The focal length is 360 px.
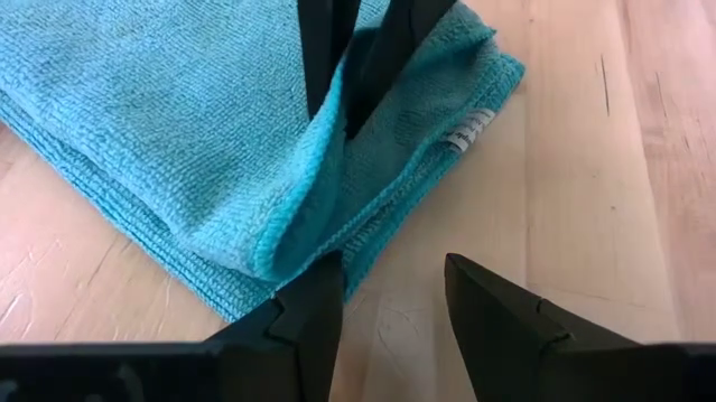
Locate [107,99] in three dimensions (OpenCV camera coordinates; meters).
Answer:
(-0.079, -0.032, 0.115)

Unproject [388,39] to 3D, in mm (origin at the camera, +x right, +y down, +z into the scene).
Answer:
(8, -42, 94)

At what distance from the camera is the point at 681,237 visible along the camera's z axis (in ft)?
0.37

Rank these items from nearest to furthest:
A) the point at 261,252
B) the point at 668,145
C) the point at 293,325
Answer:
the point at 293,325 < the point at 261,252 < the point at 668,145

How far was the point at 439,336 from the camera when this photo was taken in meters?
0.10

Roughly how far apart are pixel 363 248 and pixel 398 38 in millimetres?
57

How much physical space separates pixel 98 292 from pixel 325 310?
0.07 meters

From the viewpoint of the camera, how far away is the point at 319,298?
0.07 metres

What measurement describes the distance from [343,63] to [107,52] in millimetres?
85

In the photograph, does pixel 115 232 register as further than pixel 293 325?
Yes

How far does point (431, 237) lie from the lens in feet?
0.36

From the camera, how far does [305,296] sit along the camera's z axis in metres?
0.08

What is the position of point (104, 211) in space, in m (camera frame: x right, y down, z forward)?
(-0.075, 0.003, 0.107)

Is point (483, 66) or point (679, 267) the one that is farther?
point (483, 66)

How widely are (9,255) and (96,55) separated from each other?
70mm

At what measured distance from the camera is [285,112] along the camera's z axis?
0.400 ft

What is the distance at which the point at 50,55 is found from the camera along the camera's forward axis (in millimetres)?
121

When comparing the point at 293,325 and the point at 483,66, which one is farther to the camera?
the point at 483,66

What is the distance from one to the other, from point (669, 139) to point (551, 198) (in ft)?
0.19

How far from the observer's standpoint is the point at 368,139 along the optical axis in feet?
0.39

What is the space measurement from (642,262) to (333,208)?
0.10 meters

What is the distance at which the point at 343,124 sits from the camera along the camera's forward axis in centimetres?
10.7

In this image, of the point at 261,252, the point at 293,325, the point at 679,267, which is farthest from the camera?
the point at 679,267
